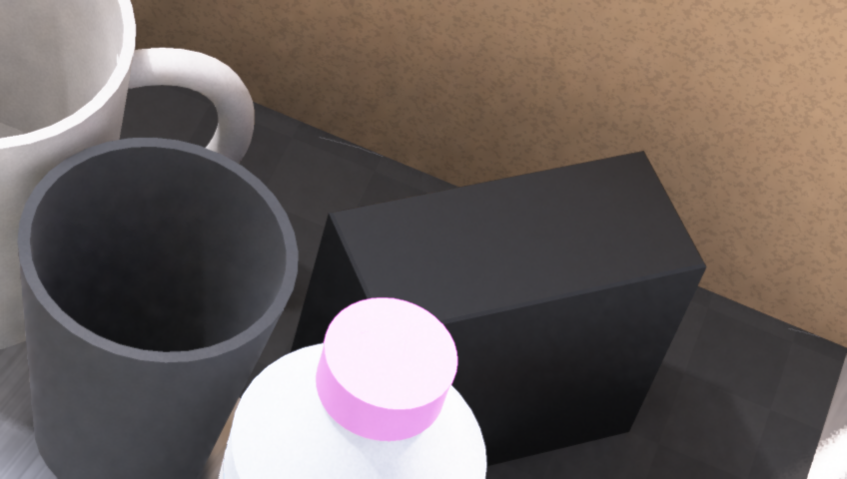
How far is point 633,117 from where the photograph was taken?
0.74 m

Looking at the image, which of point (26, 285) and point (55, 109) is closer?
point (26, 285)

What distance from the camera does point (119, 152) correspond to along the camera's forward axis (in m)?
0.66

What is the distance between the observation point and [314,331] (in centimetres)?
69.4

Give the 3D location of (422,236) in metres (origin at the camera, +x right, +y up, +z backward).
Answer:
(0.000, 0.001, -0.667)

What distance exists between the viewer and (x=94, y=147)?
26.01 inches

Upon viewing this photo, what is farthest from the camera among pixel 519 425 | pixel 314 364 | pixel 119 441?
pixel 519 425

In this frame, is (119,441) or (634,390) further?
(634,390)

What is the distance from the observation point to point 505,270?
2.182ft

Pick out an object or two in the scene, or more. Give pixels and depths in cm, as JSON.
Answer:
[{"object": "box", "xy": [526, 292], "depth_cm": 66.2}]

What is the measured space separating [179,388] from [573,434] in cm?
13.7

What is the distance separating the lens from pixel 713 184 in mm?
746

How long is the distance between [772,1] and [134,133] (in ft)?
0.65

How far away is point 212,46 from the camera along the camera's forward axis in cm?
77.8

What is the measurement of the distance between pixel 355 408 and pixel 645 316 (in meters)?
0.14

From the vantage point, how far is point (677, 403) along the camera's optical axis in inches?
29.59

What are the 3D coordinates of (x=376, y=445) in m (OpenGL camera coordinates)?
(-0.011, -0.046, -0.586)

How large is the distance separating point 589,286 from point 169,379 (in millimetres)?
111
